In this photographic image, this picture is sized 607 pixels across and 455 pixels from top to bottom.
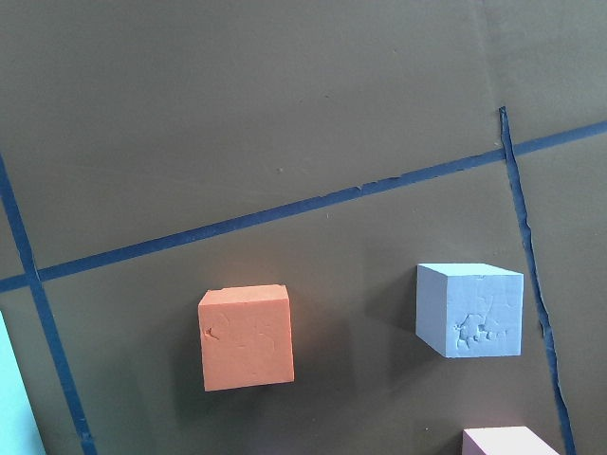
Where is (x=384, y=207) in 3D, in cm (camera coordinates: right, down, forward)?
(6.7, -1.9, 36.8)

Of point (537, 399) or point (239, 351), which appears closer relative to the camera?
point (239, 351)

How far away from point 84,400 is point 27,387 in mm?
45

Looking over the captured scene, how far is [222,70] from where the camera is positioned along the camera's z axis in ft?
1.134

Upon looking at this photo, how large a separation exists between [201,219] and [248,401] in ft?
0.509

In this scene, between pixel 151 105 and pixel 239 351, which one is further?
pixel 151 105

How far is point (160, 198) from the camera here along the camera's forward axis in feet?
1.137

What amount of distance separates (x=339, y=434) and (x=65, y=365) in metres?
0.230

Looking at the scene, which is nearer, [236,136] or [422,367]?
[236,136]

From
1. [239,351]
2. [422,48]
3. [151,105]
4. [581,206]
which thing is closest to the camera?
[239,351]

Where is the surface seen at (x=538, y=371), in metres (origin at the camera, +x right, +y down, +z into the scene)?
(0.209, 0.126, 0.394)

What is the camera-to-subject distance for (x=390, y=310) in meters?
0.374

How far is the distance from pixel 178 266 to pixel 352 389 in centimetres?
17.8

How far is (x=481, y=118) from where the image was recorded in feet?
1.223

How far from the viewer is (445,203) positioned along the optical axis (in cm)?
37.4

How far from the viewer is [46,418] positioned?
347mm

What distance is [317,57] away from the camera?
354 millimetres

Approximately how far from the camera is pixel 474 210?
0.377m

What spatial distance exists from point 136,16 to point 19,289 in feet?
0.748

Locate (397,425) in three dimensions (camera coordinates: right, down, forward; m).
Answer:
(0.081, 0.169, 0.382)

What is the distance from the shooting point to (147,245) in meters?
0.348

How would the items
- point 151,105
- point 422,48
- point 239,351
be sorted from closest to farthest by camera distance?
point 239,351 < point 151,105 < point 422,48

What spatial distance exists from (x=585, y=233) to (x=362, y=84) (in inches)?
9.37
